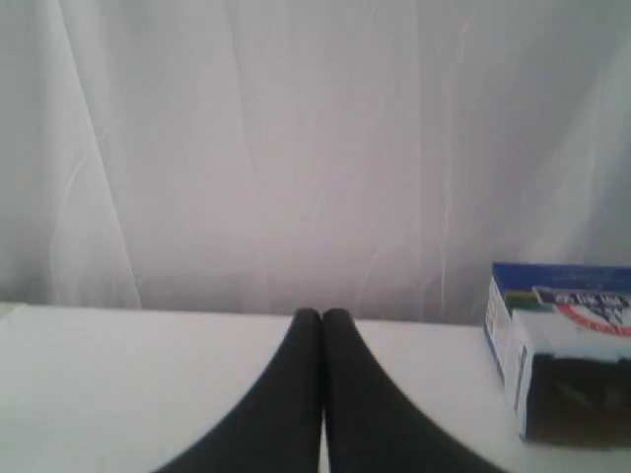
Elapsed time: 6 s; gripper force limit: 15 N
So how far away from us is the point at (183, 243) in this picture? 83.6 cm
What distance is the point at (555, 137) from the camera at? 66.9 cm
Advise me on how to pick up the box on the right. Grip it gently by opposite sides so that it isn't crushed, and lift it straight up.
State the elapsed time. The elapsed time is 6 s.
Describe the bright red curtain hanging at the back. The curtain at the back is not red; it is a pale white or grey.
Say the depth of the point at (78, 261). 88.5 cm
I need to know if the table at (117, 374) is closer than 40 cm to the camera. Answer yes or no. no
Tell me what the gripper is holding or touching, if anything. The gripper doesn't appear to be holding or touching anything.
